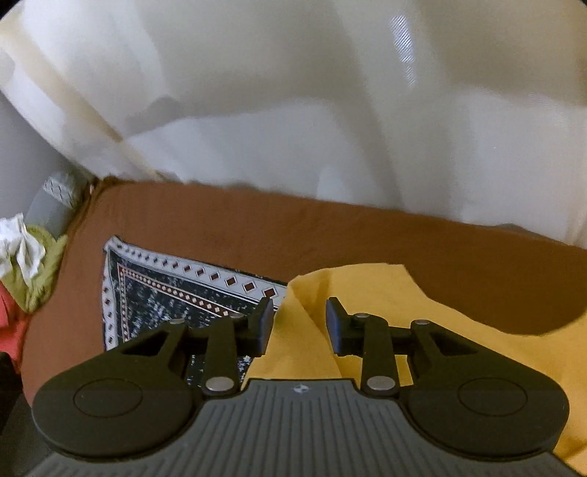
- the spot at pixel x=402, y=236 rearward offset from the spot at pixel x=450, y=91 (m): 0.080
- measured depth of the spot at pixel x=236, y=298 (m): 0.228
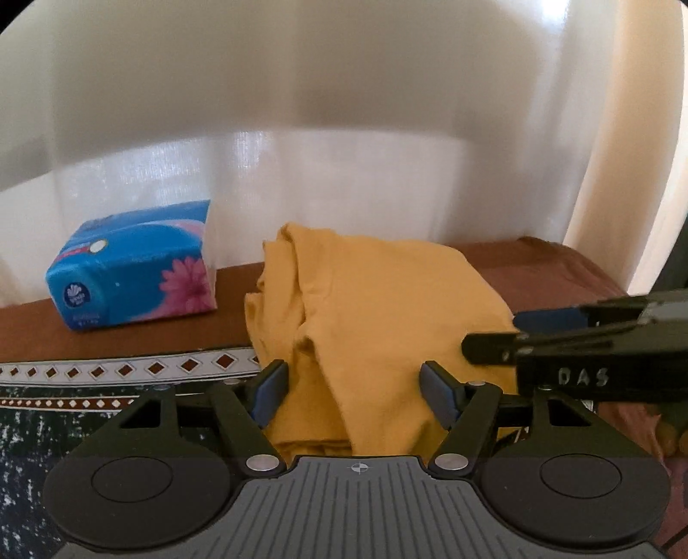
- the spot at pixel x=553, y=233 rearward offset from the spot at pixel x=203, y=313 (m): 0.198
- measured depth of the spot at pixel x=464, y=424 (m): 0.074
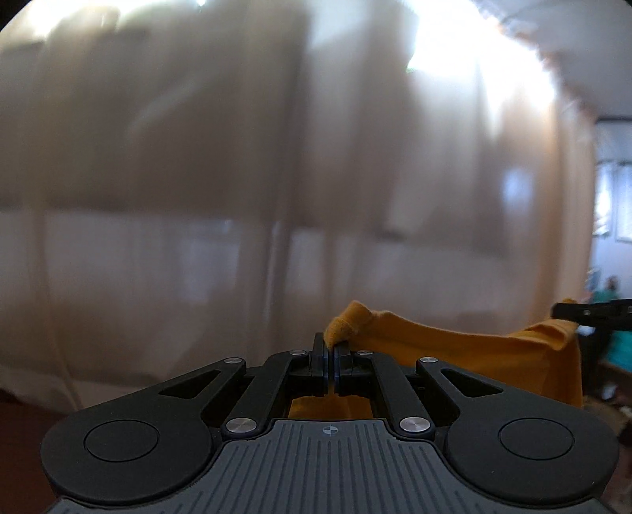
- the spot at pixel x=477, y=129 rearward offset from the spot at pixel x=146, y=337 (m): 0.164
- measured depth of the spot at pixel x=309, y=76 (m): 0.485
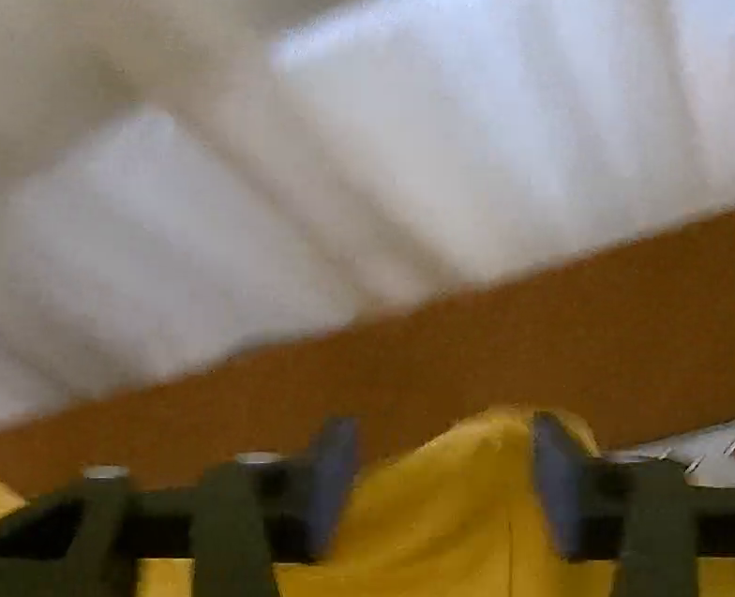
- the spot at pixel x=593, y=171 rearward offset from the spot at pixel x=650, y=381 (m): 0.063
- measured depth of the spot at pixel x=39, y=152 (m): 0.274
